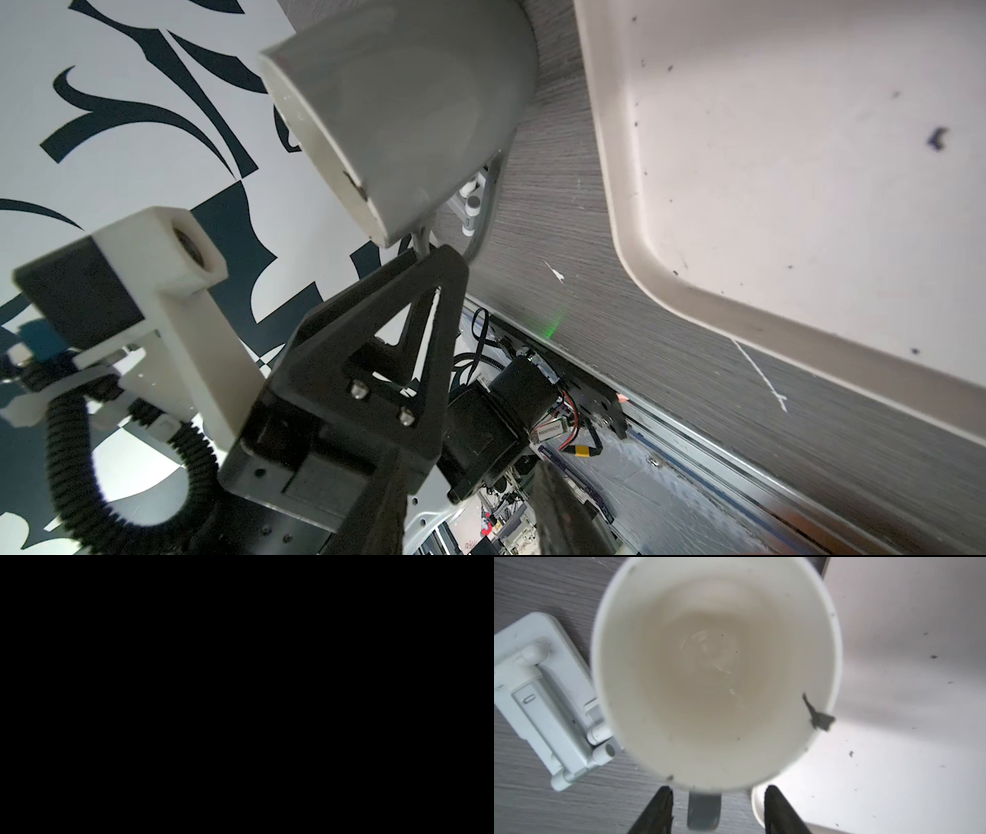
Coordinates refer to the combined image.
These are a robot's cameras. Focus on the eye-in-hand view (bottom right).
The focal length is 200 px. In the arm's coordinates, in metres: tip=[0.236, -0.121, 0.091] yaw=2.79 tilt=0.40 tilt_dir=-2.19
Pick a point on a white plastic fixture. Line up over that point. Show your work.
White plastic fixture: at (539, 698)
Spot straight below the gripper: (704, 739)
Gap right in the image ≈ -0.111 m
Gap up in the image ≈ 0.039 m
Image right, in the arm's axes = (cos(yaw), sin(yaw)) = (cos(2.79), sin(2.79)) = (-0.939, 0.344)
Image up, in the arm's axes = (-sin(yaw), cos(yaw)) = (-0.344, -0.939)
Move = gap right × image right + gap up × image up = -0.111 × (-0.939, 0.344) + 0.039 × (-0.344, -0.939) = (0.091, -0.075) m
Goal = tip + move = (0.236, -0.121) + (0.091, -0.075) = (0.327, -0.196) m
Length of the move = √(0.091² + (-0.075)²) = 0.118 m
Lined up already (within 0.02 m)? 0.118 ≥ 0.02, so no
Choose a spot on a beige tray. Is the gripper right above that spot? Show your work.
Beige tray: at (905, 667)
Spot straight below the gripper: (704, 739)
Gap right in the image ≈ 0.178 m
Gap up in the image ≈ 0.056 m
Image right, in the arm's axes = (cos(yaw), sin(yaw)) = (cos(2.79), sin(2.79)) = (-0.939, 0.344)
Image up, in the arm's axes = (-sin(yaw), cos(yaw)) = (-0.344, -0.939)
Move = gap right × image right + gap up × image up = 0.178 × (-0.939, 0.344) + 0.056 × (-0.344, -0.939) = (-0.186, 0.009) m
Goal = tip + move = (0.236, -0.121) + (-0.186, 0.009) = (0.050, -0.112) m
Length of the move = √((-0.186)² + 0.009²) = 0.186 m
Lined up (within 0.02 m)? 0.186 ≥ 0.02, so no
